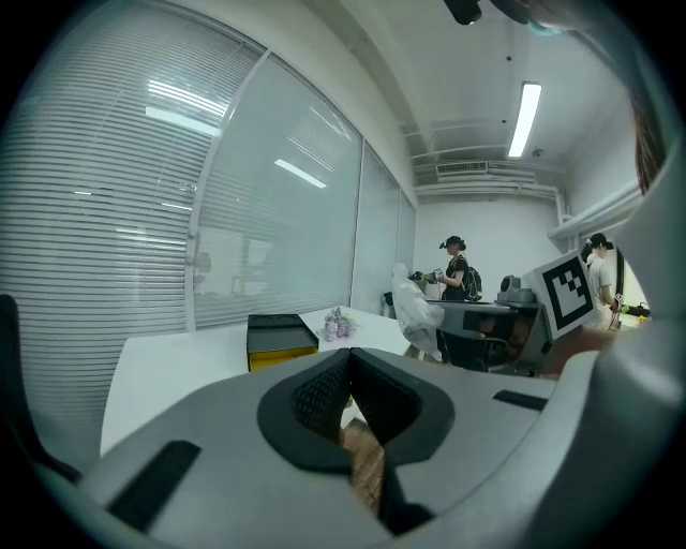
Q: From the camera, how far is the point at (210, 165)? No need to be exact.
A: Its depth is about 45 centimeters.
Q: Camera-to-box near (277, 337) range? No need to be exact.
A: 46 centimeters from the camera.
Q: What is the depth value of the point at (427, 255)? No need to be exact.
A: Approximately 304 centimeters.
Q: Please determine how far apart the box near (277, 337) and the point at (348, 195) are. No need to be exact.
A: Roughly 112 centimeters in a straight line.
Q: depth of the point at (404, 191)
No need to be exact.
A: Maybe 229 centimeters.
Q: How far back from the lens is the point at (294, 267)? No need to be exact.
A: Approximately 86 centimeters.
Q: Depth reading at the point at (315, 134)? No need to be exact.
A: The point at (315, 134) sits about 84 centimeters away.
Q: how much further back is the point at (444, 231) compared to the point at (348, 195)
No need to be exact.
A: I'd say 170 centimeters.
